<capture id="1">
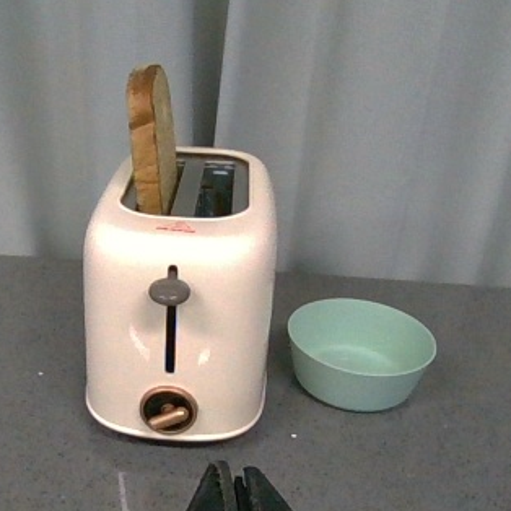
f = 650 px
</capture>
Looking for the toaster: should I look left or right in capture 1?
left

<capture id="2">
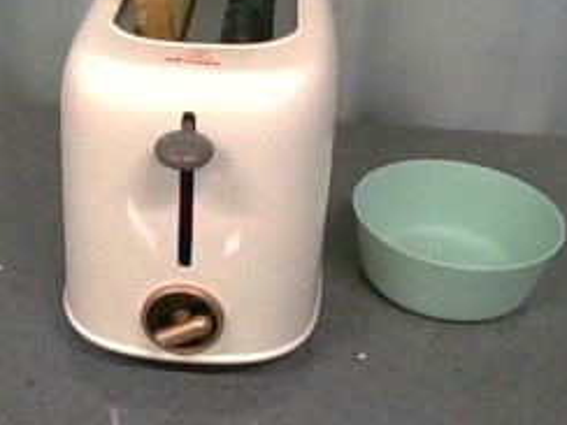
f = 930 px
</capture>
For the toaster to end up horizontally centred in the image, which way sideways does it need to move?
right

